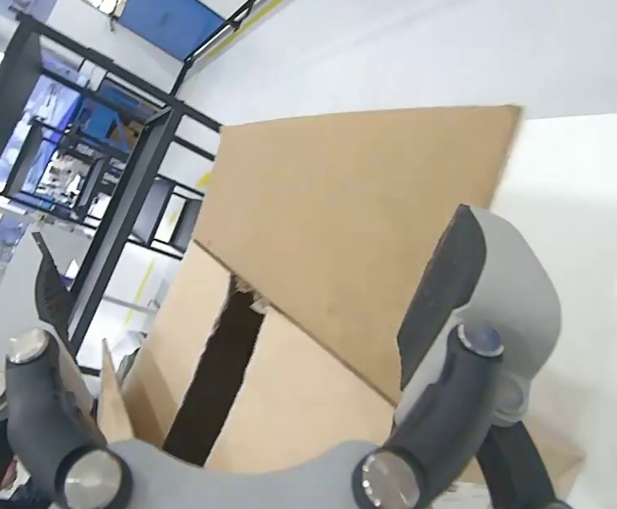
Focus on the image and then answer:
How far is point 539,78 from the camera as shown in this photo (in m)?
1.035

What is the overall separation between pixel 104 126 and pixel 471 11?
2.840 m

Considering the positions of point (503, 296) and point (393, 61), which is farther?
point (393, 61)

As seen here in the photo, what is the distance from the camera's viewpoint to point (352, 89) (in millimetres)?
1686

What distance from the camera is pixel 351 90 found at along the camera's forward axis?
5.532 feet

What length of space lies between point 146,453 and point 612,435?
0.266 meters

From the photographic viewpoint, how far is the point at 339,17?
2005 mm

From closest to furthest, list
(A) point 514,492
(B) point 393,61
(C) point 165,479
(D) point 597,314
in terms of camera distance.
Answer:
1. (C) point 165,479
2. (A) point 514,492
3. (D) point 597,314
4. (B) point 393,61

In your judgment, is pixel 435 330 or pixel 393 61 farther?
pixel 393 61

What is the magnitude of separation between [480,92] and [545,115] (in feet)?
0.756

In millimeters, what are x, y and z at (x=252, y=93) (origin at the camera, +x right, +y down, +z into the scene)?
(-378, -1013, 2562)

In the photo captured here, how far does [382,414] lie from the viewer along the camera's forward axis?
0.167 metres

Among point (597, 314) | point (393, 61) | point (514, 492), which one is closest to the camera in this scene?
point (514, 492)

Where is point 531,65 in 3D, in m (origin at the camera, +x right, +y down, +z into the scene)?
(0.593, -0.485, 1.062)

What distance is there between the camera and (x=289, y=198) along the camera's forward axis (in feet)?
0.830

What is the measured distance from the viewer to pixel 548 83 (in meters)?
1.013

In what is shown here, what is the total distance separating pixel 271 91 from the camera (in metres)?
2.350

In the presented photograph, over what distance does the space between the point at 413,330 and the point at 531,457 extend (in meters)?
0.031

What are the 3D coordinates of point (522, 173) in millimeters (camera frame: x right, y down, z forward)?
(168, -59, 330)

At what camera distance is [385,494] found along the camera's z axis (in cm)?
5.9

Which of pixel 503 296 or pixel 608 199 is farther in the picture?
pixel 608 199

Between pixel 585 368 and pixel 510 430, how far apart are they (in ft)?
0.684

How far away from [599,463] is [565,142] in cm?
20.6
